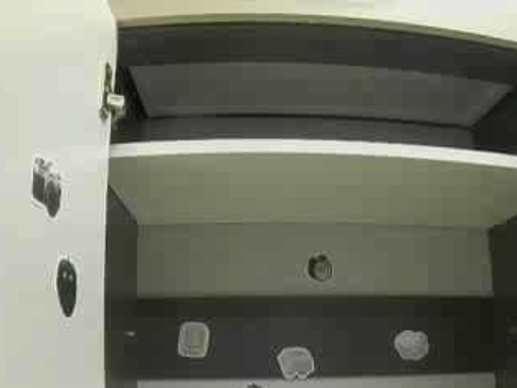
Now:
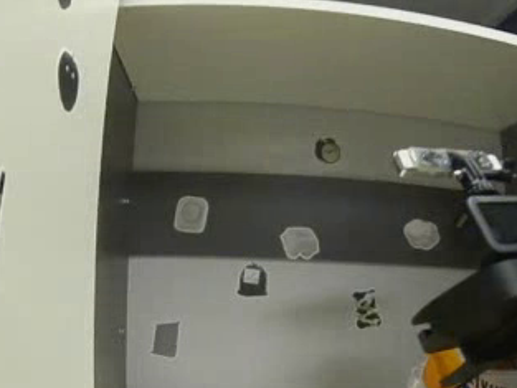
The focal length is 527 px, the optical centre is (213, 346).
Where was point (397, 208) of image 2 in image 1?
[388, 320]
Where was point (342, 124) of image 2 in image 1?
[333, 239]
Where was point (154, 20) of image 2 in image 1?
[145, 164]
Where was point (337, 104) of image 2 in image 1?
[327, 219]
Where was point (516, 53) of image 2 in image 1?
[497, 171]
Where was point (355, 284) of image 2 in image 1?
out of view
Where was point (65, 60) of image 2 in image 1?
[63, 266]
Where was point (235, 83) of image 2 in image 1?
[228, 210]
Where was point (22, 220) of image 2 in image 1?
out of view
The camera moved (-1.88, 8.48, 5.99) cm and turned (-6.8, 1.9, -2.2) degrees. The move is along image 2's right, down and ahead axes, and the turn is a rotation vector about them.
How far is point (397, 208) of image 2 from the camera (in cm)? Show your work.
Match in image 1: (388, 320)
Lens distortion: too large to triangulate
Estimated depth: about 62.2 cm
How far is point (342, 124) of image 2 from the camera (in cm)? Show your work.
Match in image 1: (333, 239)
Lens distortion: too large to triangulate
Estimated depth: about 60.9 cm
